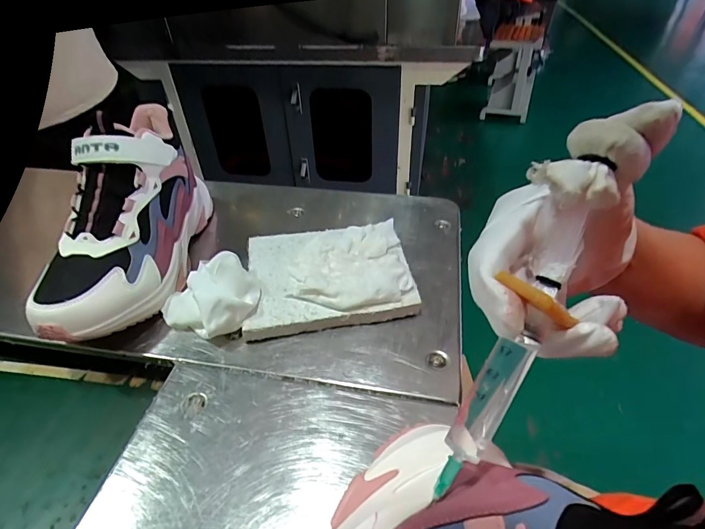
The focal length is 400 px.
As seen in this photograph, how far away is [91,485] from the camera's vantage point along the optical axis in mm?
302

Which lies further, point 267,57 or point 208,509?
point 267,57

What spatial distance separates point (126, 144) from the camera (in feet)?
1.223

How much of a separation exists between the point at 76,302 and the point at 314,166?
4.579 ft

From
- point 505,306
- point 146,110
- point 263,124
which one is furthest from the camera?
point 263,124

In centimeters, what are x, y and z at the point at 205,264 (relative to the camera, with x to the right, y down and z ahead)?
(-14.1, 0.0, 38.8)

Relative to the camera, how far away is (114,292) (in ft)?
1.120

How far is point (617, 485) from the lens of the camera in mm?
414

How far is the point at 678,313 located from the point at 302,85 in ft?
4.559

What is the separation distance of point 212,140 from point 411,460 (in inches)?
68.50

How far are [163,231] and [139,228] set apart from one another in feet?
0.088

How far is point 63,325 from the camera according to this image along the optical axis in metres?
0.317

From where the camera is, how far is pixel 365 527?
0.577 ft

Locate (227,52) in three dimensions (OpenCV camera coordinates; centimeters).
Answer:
(-43.3, -73.4, 140.4)

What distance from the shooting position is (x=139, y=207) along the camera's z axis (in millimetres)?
378

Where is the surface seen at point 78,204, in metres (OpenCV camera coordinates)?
(-0.253, -0.055, 0.372)

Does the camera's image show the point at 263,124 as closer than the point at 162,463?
No

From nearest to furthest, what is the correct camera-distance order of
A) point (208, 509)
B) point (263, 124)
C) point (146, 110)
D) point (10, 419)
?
point (208, 509)
point (10, 419)
point (146, 110)
point (263, 124)

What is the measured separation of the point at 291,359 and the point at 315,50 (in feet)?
4.504

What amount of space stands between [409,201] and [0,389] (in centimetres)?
46.8

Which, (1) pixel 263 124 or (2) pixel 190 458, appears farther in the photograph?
(1) pixel 263 124

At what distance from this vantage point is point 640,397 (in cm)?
39.0

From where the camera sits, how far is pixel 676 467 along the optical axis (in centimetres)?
38.8
